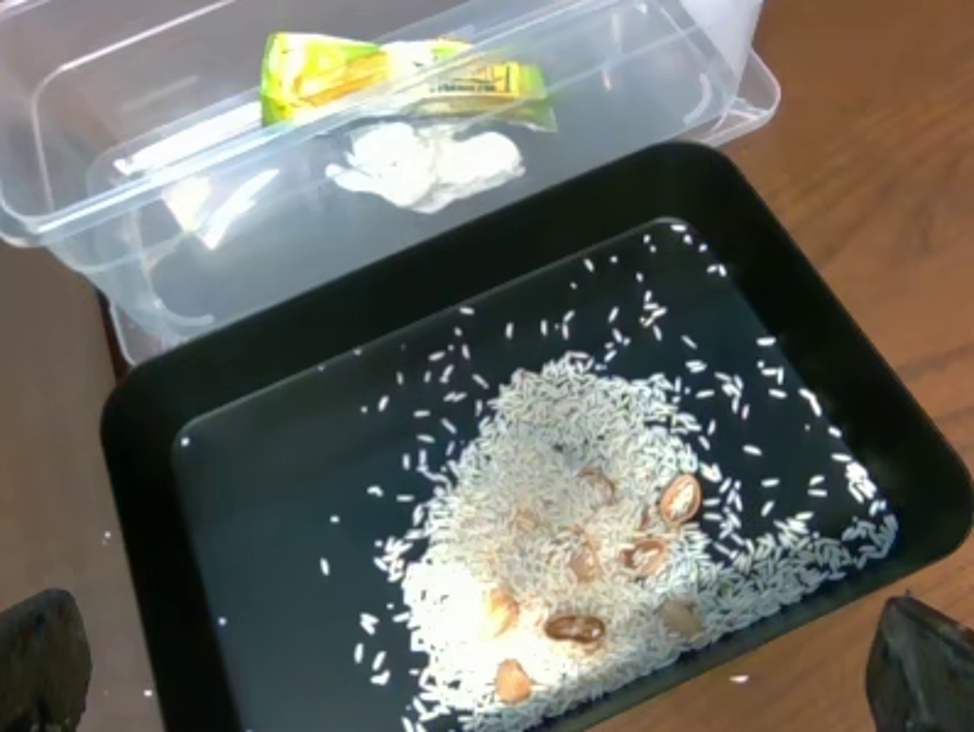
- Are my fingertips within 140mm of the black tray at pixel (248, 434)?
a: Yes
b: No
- b
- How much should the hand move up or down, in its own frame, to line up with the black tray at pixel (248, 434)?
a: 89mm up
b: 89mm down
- b
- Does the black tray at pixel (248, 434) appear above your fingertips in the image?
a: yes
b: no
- a
